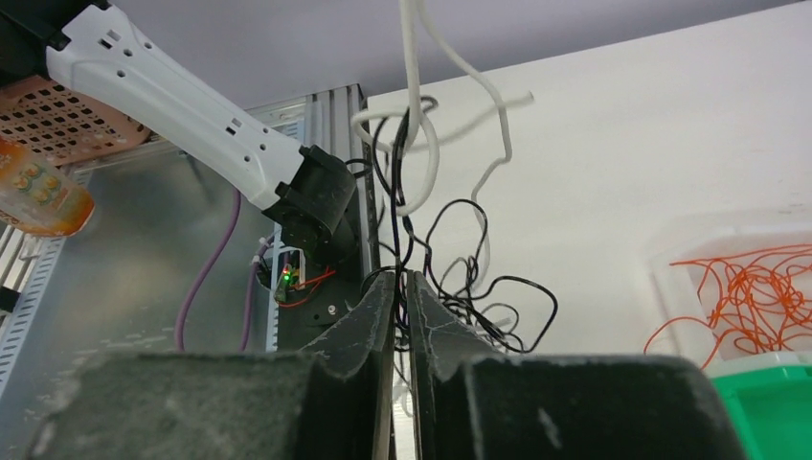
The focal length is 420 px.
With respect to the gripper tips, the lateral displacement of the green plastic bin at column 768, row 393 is 28.9 cm to the right.
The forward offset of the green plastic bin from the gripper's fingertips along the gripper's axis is 2.4 cm.
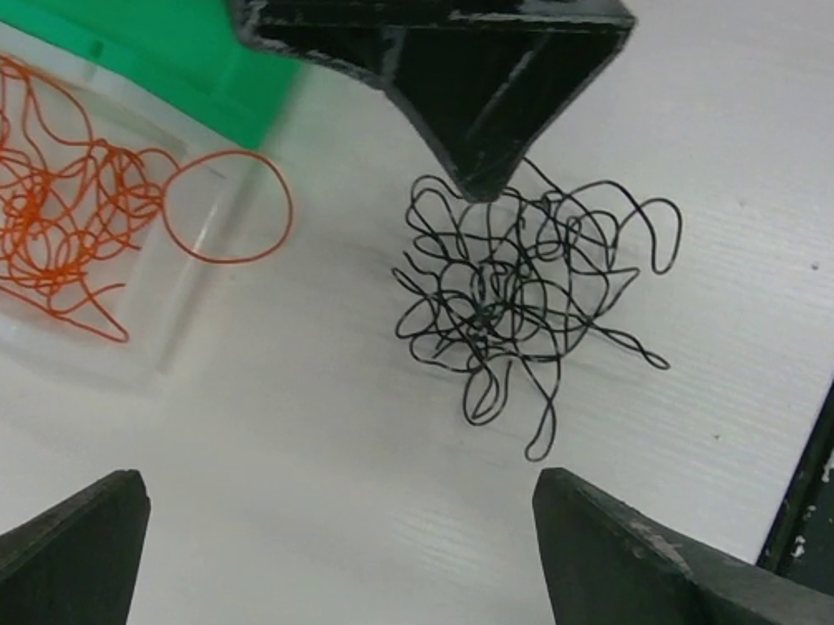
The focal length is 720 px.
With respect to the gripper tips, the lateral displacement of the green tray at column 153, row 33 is 9.7 cm to the left.
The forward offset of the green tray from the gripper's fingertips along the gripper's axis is 29.6 cm.
